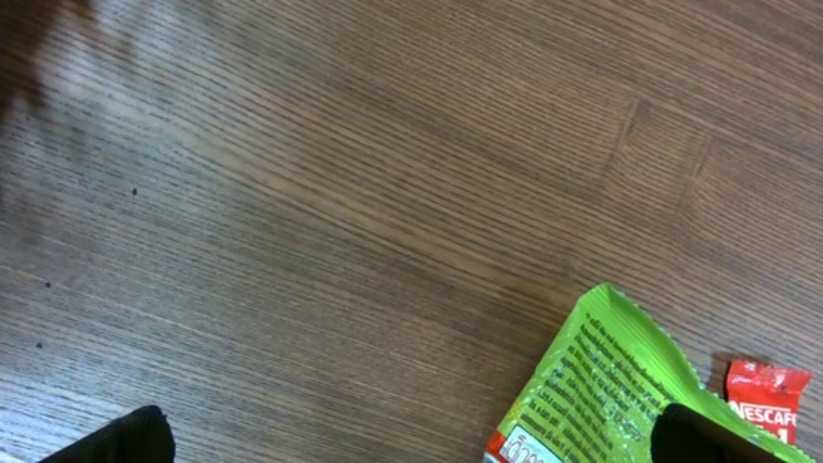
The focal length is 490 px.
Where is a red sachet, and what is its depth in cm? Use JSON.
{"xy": [765, 386], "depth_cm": 20.3}
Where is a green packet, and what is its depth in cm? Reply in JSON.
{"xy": [613, 372], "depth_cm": 17.6}
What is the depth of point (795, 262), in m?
0.21
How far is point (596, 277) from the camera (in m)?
0.20
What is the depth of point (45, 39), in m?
0.17
